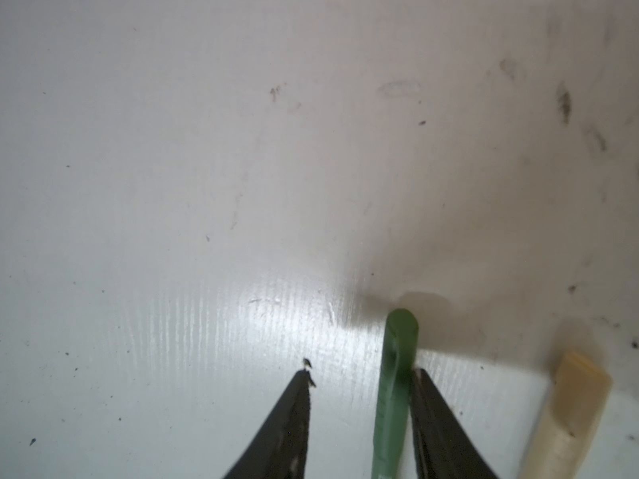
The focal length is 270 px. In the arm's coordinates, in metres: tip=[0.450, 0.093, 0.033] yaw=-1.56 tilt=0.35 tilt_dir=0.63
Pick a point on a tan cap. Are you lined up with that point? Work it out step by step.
Tan cap: pixel (581, 385)
Going straight down, the gripper lands at: (367, 349)
Gap right in the image ≈ 0.072 m
Gap up in the image ≈ 0.004 m
Image right, in the arm's axes = (cos(yaw), sin(yaw)) = (cos(-1.56), sin(-1.56)) = (0.011, -1.000)
Image up, in the arm's axes = (-sin(yaw), cos(yaw)) = (1.000, 0.011)
Move = gap right * image right + gap up * image up = 0.072 * (0.011, -1.000) + 0.004 * (1.000, 0.011) = (0.005, -0.072) m
Target = tip + move = (0.450, 0.093) + (0.005, -0.072) = (0.455, 0.021) m
Length of the move = sqrt(0.005^2 + (-0.072)^2) = 0.072 m
Lined up (within 0.02 m)? 0.072 >= 0.02, so no
